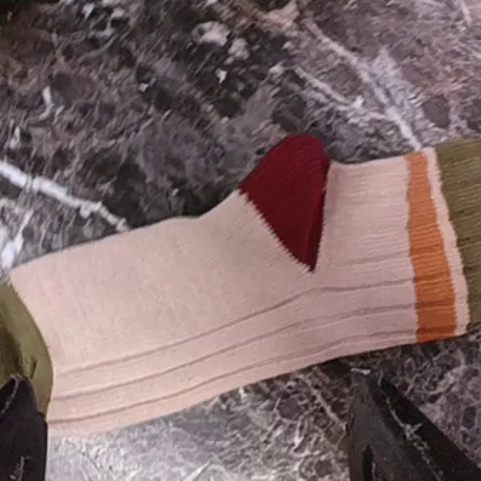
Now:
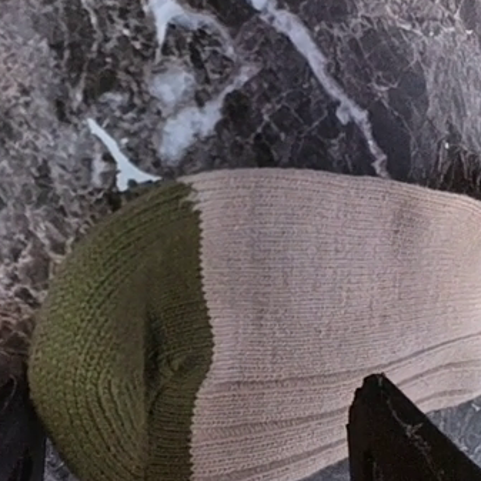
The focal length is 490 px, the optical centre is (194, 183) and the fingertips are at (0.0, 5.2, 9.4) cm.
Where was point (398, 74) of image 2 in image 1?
[115, 171]
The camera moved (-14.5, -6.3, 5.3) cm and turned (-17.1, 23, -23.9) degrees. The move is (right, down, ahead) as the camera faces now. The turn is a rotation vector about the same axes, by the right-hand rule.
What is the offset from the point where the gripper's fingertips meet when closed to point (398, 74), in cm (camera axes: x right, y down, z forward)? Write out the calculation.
In image 1: (115, 171)
Lens distortion: large, but it has little effect on this depth
Without the rotation = (115, 171) rotated by (17.1, -23, 23.9) degrees = (-73, -81)
Shift in x = -73 - 398 = -471 px
Pixels from centre = -73 - 194 = -267 px
Depth = (focal length × move right - pixels from centre × move ahead) / shift = (490 × (-14.5) - (-267) × 5.3) / (-471) = (-7105 - (-1415.1)) / (-471) = -5689.9 / (-471) = 12.1 cm
Right of the camera ≈ 5.5 cm
Down from the camera ≈ -2.9 cm
Offset = (right, down, depth) - fingertips = (5.5, -2.9, 12.1) - (0.0, 5.2, 9.4) = (5.5, -8.1, 2.7) cm
Would the fingertips close on that exact spot? no
